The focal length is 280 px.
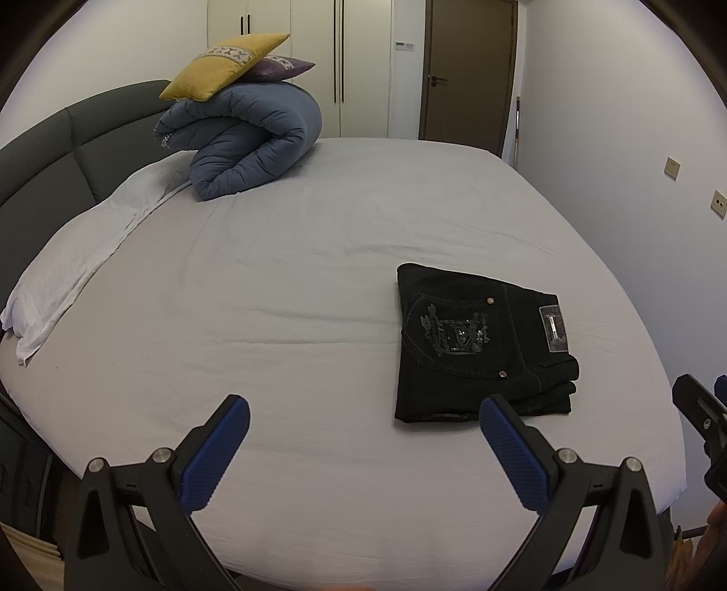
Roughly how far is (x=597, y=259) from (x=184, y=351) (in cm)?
93.5

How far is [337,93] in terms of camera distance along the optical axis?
205.0 cm

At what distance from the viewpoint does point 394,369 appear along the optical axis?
0.342m

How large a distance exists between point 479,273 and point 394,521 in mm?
416

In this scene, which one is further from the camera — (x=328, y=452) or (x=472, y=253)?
(x=472, y=253)

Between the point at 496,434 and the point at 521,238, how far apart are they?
0.623 meters

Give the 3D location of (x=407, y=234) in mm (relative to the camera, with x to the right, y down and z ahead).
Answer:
(95, -162, 563)

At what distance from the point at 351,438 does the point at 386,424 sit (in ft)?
0.136

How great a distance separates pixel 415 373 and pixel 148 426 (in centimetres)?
35.2

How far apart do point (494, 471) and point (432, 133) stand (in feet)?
10.274

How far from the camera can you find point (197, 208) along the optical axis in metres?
0.732

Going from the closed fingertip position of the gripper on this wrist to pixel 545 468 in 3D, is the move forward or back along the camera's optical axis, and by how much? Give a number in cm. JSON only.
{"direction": "back", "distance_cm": 6.8}

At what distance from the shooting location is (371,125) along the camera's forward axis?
2.344 metres

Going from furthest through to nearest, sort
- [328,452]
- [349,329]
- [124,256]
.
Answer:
[124,256] → [349,329] → [328,452]

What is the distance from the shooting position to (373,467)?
259mm

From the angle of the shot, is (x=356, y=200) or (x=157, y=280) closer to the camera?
(x=157, y=280)

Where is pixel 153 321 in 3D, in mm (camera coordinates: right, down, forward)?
(-376, 14, 413)

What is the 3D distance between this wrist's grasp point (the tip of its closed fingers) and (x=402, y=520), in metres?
0.191

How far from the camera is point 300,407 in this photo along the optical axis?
305 millimetres

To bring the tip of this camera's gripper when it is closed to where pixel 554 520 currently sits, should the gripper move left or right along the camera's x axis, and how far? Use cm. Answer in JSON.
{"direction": "right", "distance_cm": 4.9}

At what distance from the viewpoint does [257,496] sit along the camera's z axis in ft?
0.755

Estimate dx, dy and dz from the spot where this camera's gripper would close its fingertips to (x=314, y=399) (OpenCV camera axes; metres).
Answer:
(-0.054, 0.064, 0.181)

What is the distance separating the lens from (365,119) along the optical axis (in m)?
2.290

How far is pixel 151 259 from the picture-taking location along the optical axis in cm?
55.5

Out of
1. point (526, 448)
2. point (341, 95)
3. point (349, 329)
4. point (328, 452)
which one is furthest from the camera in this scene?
point (341, 95)

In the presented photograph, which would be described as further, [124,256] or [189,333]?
[124,256]

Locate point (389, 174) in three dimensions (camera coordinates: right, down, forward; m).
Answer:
(0.091, -0.450, 0.835)
